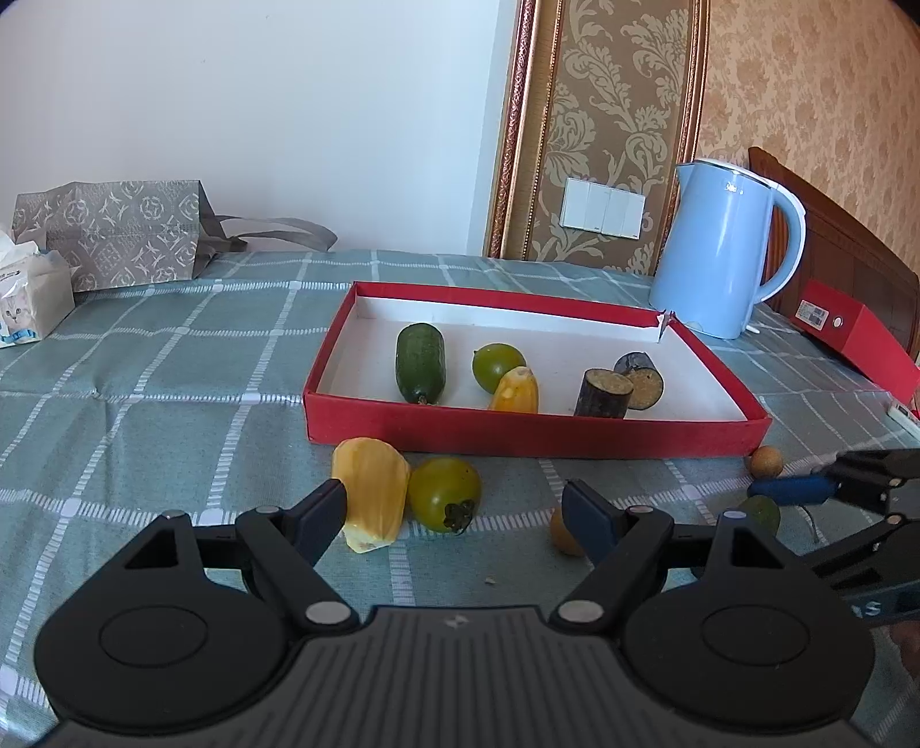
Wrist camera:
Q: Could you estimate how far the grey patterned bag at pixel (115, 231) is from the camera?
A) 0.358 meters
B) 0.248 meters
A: A
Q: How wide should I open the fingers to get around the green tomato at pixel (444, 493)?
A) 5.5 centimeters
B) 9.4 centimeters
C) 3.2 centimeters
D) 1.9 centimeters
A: C
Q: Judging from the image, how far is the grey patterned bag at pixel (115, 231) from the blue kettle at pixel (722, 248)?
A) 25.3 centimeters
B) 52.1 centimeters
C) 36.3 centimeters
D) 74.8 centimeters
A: D
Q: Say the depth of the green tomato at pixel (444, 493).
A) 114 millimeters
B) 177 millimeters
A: B
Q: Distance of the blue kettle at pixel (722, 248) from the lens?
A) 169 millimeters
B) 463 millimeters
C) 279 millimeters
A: B
